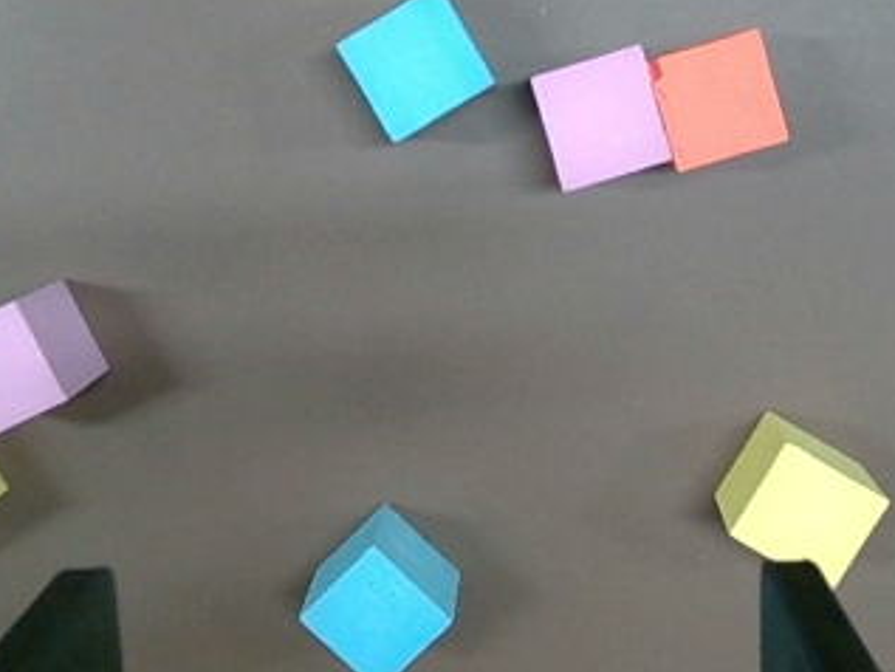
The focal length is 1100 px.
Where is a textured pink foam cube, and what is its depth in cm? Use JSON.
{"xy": [21, 360], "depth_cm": 57.4}
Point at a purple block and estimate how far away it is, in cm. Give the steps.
Pixel: (599, 111)
Opposite edges: (585, 59), (619, 176)
Size in pixels = √((619 − 585)² + (176 − 59)²) = 122 px
Real size ≈ 6.2 cm
Distance from the camera = focal length × real size ÷ size in pixels = 1100 × 6.2 ÷ 122 = 55.9 cm
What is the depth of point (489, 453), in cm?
63.6
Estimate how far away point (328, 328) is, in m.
0.633
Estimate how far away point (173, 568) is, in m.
0.648
